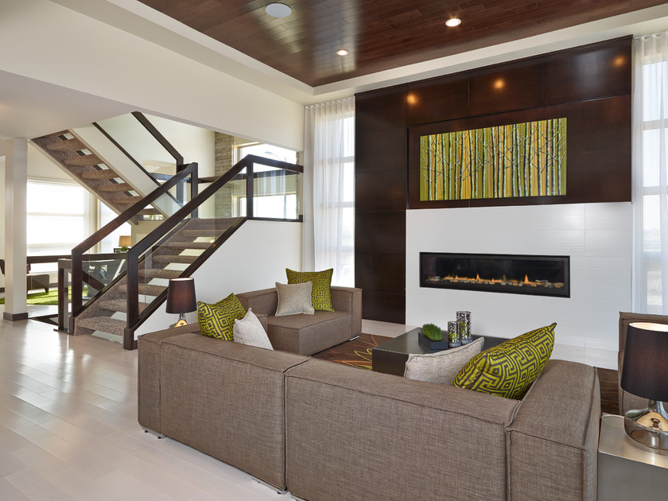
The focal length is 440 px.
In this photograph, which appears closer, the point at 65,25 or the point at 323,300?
the point at 65,25

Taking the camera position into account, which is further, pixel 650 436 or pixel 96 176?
pixel 96 176

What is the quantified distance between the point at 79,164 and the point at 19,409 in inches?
195

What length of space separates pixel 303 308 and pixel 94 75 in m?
3.01

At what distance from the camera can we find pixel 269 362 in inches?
81.8

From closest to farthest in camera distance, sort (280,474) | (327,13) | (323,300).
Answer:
(280,474) → (327,13) → (323,300)

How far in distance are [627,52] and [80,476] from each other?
580 centimetres

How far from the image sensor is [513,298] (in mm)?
5170

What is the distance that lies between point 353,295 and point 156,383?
9.30 feet

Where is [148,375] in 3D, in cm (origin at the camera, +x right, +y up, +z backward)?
(-107, -72, -258)

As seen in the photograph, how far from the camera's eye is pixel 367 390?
1713mm

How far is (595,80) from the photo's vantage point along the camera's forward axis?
15.3 feet

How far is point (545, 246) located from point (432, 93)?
239 cm

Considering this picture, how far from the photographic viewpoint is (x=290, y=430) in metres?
1.94

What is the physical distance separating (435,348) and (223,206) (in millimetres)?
3567

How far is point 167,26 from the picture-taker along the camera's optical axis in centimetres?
431

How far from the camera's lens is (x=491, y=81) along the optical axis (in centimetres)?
527

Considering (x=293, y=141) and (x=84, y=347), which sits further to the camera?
(x=293, y=141)

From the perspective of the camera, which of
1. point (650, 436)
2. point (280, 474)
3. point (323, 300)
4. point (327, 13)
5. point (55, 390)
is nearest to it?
point (650, 436)

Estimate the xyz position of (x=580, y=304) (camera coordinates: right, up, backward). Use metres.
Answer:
(2.68, -0.59, -4.76)

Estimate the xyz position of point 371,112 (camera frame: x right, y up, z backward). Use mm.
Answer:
(532, 1925, -6222)

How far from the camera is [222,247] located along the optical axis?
221 inches

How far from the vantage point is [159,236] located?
5236mm
